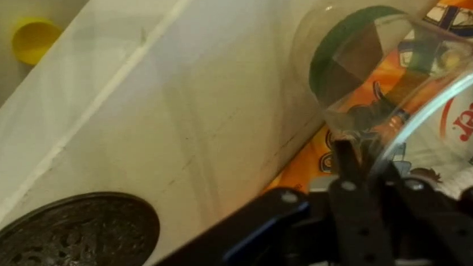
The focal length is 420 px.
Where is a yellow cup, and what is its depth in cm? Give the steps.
Location: (37, 33)
Edges: (16, 57), (47, 19)
Size in pixels = sqrt((47 - 16)**2 + (57 - 19)**2) = 49 px
Physical size ~ 5.9 cm
Depth = focal length * physical size / size in pixels = 420 * 5.9 / 49 = 50.6 cm
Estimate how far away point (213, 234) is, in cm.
10.4
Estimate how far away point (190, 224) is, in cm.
26.9
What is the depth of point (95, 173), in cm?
20.0
